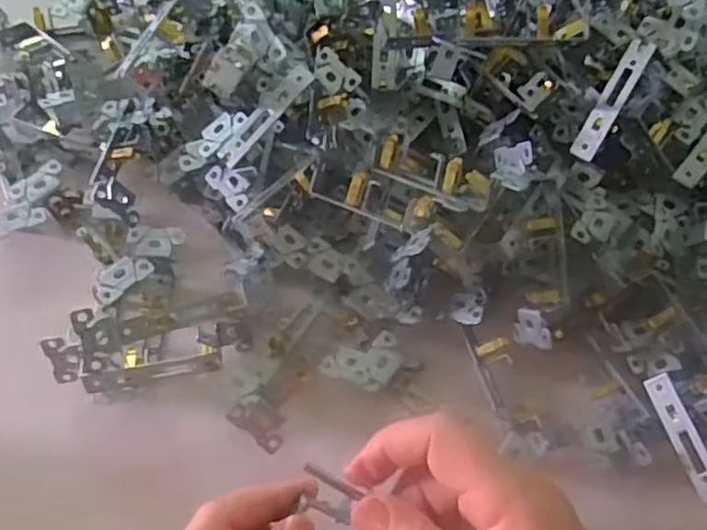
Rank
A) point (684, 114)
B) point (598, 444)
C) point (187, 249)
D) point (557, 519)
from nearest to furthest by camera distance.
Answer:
point (557, 519) < point (598, 444) < point (684, 114) < point (187, 249)

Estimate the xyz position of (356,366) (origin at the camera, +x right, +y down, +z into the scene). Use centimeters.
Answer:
(0.2, 5.5, 36.8)

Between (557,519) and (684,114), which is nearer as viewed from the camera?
(557,519)

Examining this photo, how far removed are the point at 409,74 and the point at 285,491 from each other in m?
0.24

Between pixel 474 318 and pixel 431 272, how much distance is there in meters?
0.04

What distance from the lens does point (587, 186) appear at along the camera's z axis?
1.256 feet

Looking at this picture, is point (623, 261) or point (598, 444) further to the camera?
point (623, 261)

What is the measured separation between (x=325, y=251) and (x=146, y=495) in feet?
0.53

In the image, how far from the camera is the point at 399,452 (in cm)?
28.5

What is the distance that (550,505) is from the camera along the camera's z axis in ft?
0.85

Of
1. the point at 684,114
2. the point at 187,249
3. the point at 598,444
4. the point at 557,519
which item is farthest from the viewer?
the point at 187,249

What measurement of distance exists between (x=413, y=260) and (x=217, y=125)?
13.8cm

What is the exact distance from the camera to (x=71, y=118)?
1.447 feet

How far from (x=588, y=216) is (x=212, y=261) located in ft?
0.74

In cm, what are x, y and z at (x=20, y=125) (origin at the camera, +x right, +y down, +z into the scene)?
(-21.2, -8.9, 45.4)

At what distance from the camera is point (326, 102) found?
39.7 cm

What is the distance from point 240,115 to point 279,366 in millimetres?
146

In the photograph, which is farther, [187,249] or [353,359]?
[187,249]

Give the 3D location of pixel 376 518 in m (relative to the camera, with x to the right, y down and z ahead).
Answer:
(0.010, 0.104, 0.276)

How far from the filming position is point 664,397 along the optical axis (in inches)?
13.62

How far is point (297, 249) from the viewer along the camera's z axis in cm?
39.8

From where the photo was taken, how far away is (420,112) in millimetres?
431

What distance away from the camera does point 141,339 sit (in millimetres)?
384
